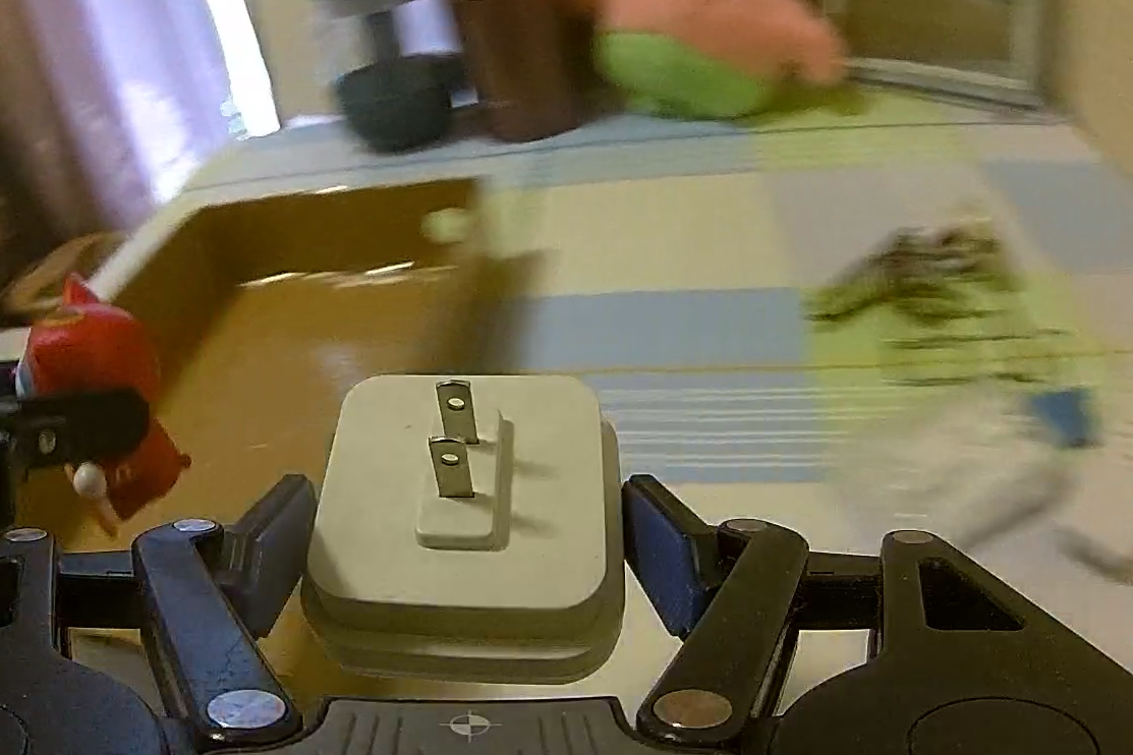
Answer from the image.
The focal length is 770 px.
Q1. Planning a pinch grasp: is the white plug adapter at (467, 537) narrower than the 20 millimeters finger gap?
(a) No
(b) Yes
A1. (a) No

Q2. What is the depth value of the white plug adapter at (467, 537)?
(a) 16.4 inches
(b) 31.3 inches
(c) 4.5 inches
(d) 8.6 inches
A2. (c) 4.5 inches

